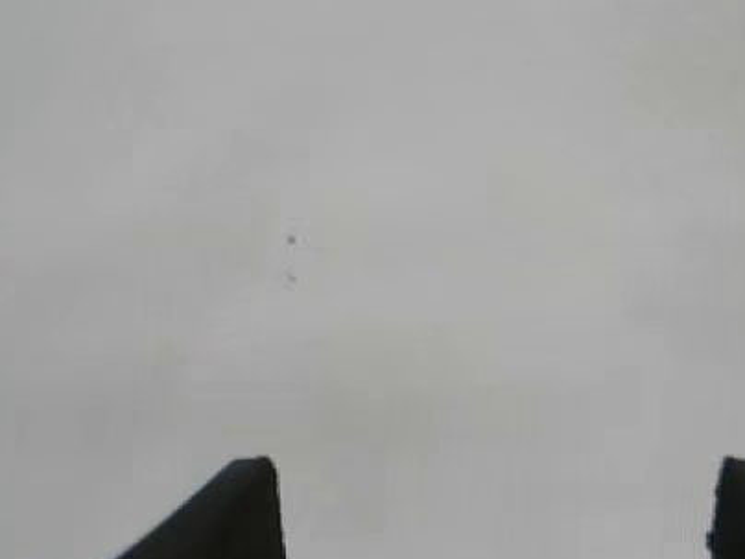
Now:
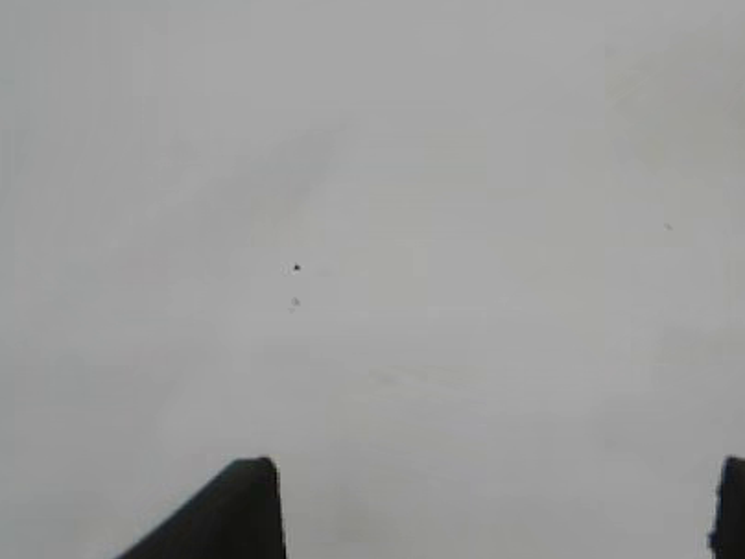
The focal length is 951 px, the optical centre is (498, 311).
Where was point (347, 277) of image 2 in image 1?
[340, 252]
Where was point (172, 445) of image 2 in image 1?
[180, 423]
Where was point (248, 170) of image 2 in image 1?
[237, 139]
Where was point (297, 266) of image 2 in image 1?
[294, 238]
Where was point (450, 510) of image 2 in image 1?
[446, 483]
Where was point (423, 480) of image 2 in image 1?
[419, 455]
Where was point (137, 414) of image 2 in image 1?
[145, 393]
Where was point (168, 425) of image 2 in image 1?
[176, 403]
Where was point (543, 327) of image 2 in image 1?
[531, 301]
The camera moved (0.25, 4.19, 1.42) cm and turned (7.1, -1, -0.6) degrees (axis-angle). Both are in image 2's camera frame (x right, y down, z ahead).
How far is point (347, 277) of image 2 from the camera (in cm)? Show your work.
Same point in image 1: (340, 252)
Lens distortion: small
With the camera's turn undone = (340, 252) rotated by (-7.1, 1, 0.6) degrees = (357, 368)
Shift in y = 368 - 277 = 91 px
Pixels from centre = 368 - 311 = 57 px
Depth = (focal length * move down - pixels from centre * move ahead) / shift = (951 * 4.19 - 57 * 1.42) / 91 = (3984.69 - 80.94) / 91 = 3903.75 / 91 = 42.9 cm
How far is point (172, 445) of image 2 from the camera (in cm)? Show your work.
Same point in image 1: (180, 423)
Lens distortion: small
With the camera's turn undone = (180, 423) rotated by (-7.1, 1, 0.6) degrees = (190, 541)
Shift in y = 541 - 445 = 96 px
Pixels from centre = 541 - 311 = 230 px
Depth = (focal length * move down - pixels from centre * move ahead) / shift = (951 * 4.19 - 230 * 1.42) / 96 = (3984.69 - 326.6) / 96 = 3658.09 / 96 = 38.1 cm
